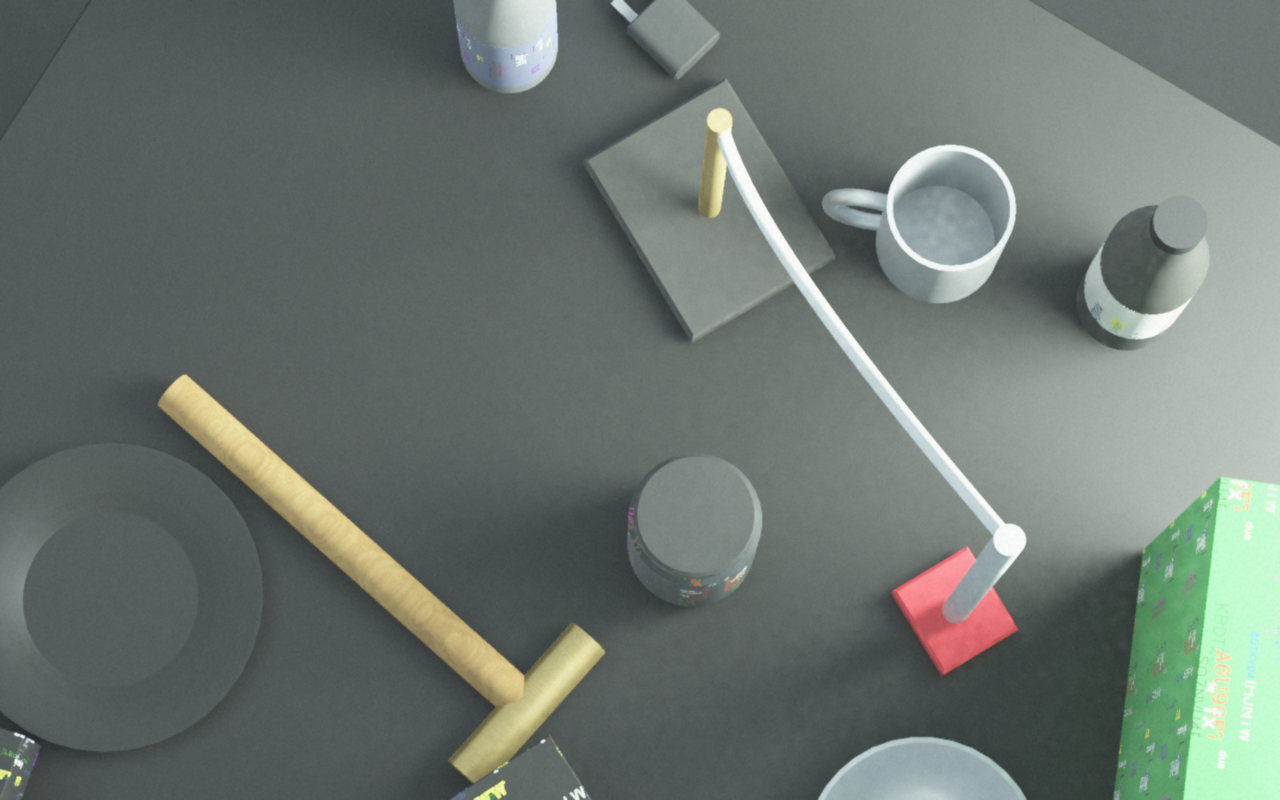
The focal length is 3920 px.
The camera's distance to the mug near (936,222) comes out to eight feet.
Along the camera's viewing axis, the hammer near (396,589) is eight feet out.
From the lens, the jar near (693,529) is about seven feet away.
